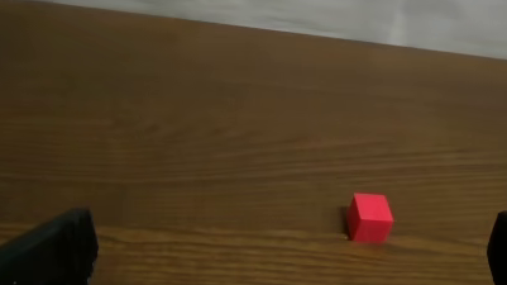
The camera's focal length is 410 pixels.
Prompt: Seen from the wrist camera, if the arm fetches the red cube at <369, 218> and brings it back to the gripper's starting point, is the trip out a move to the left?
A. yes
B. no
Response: B

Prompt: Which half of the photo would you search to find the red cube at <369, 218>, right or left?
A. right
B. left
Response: A

